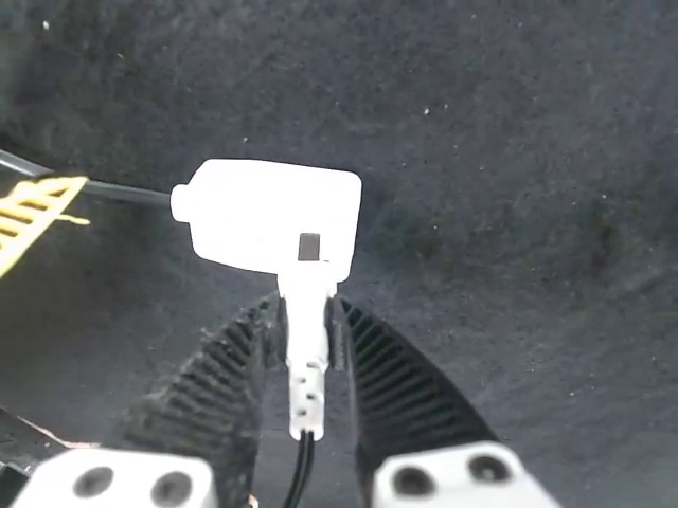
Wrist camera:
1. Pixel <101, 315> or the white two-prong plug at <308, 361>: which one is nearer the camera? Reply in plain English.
The white two-prong plug at <308, 361>, by the look of it.
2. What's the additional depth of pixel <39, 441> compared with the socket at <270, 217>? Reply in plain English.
It's 0.107 metres farther away.
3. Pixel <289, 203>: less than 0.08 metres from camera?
no
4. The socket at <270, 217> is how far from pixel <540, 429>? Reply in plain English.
Estimated: 0.148 metres.
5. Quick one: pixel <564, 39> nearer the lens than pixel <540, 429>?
yes
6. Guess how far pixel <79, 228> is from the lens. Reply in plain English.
Close to 0.165 metres.
